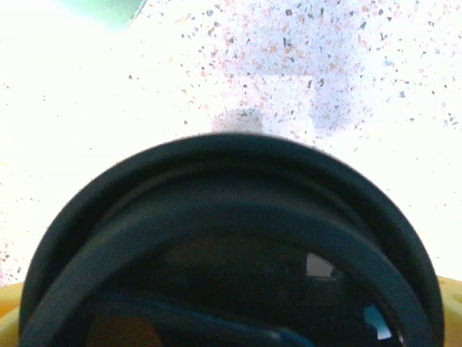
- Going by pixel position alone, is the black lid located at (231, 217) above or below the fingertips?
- above
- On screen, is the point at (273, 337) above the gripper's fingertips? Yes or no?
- no
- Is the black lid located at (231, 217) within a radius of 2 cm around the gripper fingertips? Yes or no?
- no
